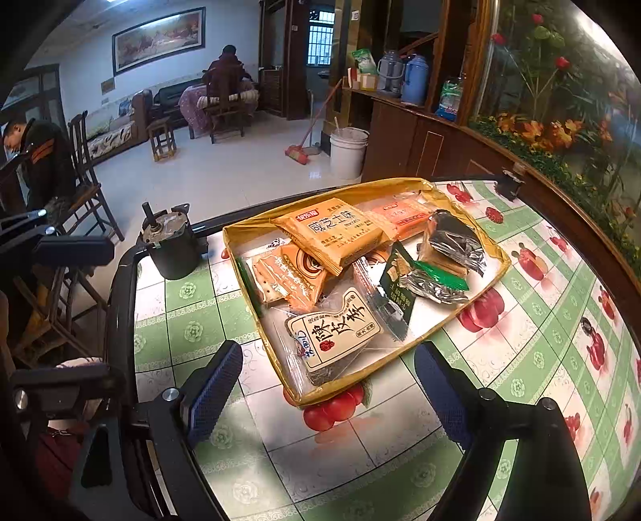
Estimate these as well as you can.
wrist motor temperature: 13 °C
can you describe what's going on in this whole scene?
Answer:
a gripper is reaching over a table where several wrapped packets sit together in a shallow container. behind it is a tiled room with wooden chairs, a framed picture on the wall and a couple of people in the background. on the right there's a glass-fronted display full of flowers and greenery.
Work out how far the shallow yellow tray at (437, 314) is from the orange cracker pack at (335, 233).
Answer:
around 5.2 in
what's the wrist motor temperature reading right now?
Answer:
the wrist motor is reading 13 °C.
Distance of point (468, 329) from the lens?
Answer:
around 8.9 in
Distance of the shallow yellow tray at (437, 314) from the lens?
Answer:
around 9.2 in
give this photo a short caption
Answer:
packaged snacks in front of a gripper
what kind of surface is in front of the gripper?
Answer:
it's a table with a green and white checked covering printed with red fruit.
